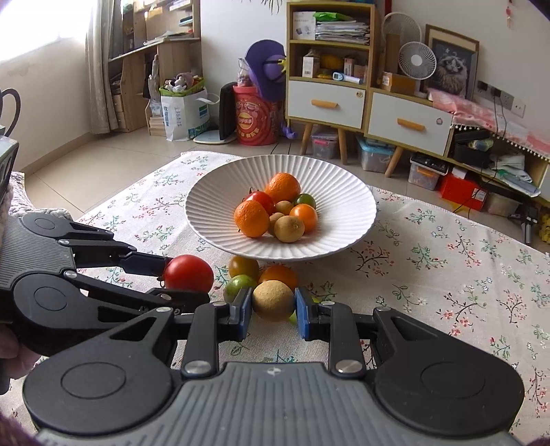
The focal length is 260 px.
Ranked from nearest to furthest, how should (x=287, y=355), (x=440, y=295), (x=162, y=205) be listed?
(x=287, y=355) < (x=440, y=295) < (x=162, y=205)

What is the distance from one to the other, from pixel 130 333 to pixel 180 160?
0.434m

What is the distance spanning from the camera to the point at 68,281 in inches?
3.93

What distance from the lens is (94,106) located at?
1539 millimetres

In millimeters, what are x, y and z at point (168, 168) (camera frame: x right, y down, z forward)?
(-187, -116, 422)

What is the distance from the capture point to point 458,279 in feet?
0.734

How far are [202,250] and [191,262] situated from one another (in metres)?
0.081

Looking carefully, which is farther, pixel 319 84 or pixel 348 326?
pixel 319 84

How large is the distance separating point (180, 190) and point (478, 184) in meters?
1.138

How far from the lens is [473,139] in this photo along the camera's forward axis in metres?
0.735

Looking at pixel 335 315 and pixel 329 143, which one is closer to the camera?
pixel 335 315

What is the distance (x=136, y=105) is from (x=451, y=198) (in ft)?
7.368

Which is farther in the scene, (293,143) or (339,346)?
(293,143)

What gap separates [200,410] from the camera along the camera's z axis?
0.134 ft

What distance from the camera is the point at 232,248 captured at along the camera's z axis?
0.205 m

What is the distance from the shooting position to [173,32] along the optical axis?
3.781ft

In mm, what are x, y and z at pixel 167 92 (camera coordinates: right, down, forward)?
(-626, -837, 1266)

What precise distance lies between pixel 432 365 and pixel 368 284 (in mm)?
176

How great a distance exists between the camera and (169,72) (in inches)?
51.95

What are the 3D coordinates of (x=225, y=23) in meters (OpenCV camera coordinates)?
(-0.286, -1.272, 1.145)

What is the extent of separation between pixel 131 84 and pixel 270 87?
130.5 cm

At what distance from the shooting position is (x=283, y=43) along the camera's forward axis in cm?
108.8

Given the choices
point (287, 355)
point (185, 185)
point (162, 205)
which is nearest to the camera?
point (287, 355)
